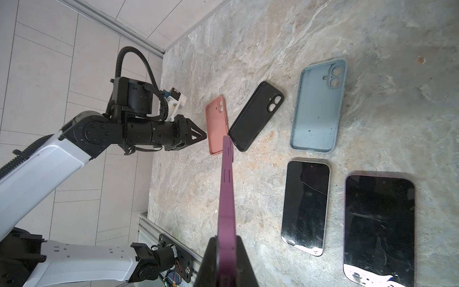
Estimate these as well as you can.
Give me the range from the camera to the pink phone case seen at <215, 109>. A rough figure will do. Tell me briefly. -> Approximately 48 cm.
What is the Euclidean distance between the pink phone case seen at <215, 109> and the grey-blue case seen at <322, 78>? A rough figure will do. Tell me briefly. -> Close to 27 cm.
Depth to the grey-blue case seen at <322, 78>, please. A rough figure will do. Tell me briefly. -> The camera is 29 cm from the grey-blue case seen at <322, 78>.
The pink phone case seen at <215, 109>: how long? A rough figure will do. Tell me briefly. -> Around 16 cm, longest side.
